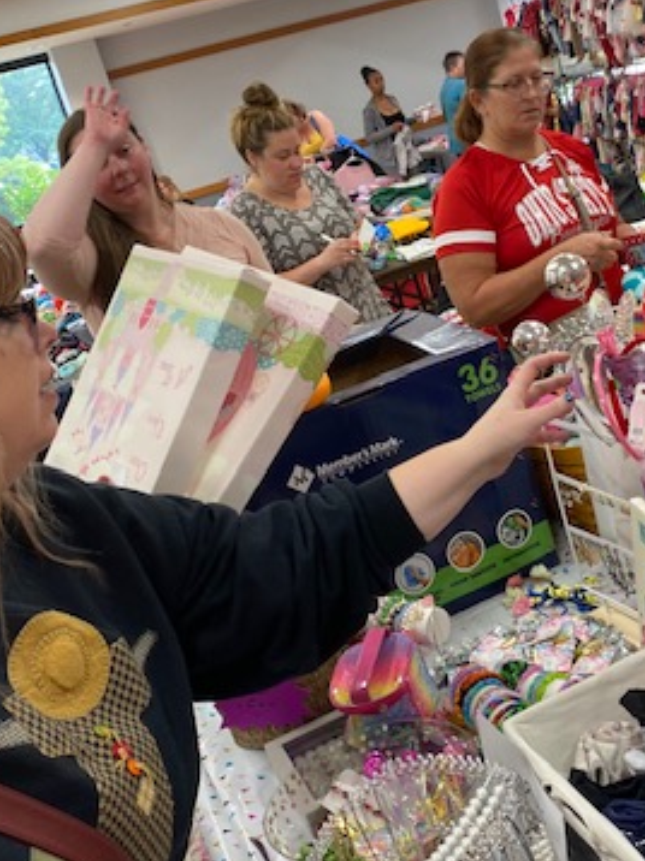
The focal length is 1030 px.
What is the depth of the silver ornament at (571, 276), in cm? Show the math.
Endpoints: (567, 252), (567, 301)
Physical span ≈ 6.0 cm
Span in the image = 301 − 252 = 49 px
Depth = focal length × physical span ÷ span in the image = 1030 × 6.0 ÷ 49 = 126.1 cm
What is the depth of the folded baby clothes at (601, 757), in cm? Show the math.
Endpoints: (574, 751), (636, 751)
Physical span ≈ 7.0 cm
Span in the image = 636 − 574 = 62 px
Depth = focal length × physical span ÷ span in the image = 1030 × 7.0 ÷ 62 = 116.3 cm
